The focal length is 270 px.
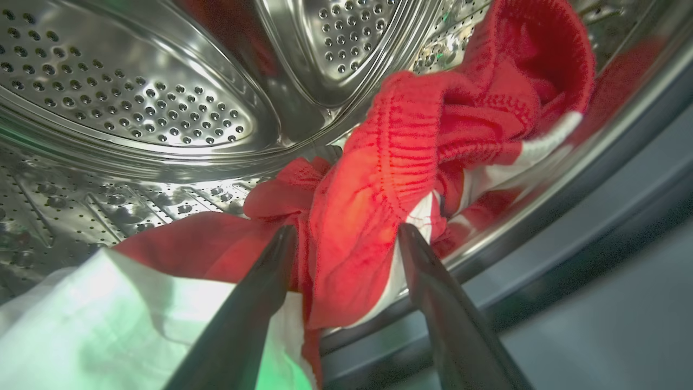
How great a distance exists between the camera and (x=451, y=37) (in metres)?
0.306

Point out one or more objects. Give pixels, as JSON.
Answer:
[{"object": "white garment", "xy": [109, 314]}, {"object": "red garment", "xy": [433, 136]}]

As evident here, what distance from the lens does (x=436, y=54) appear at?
12.41 inches
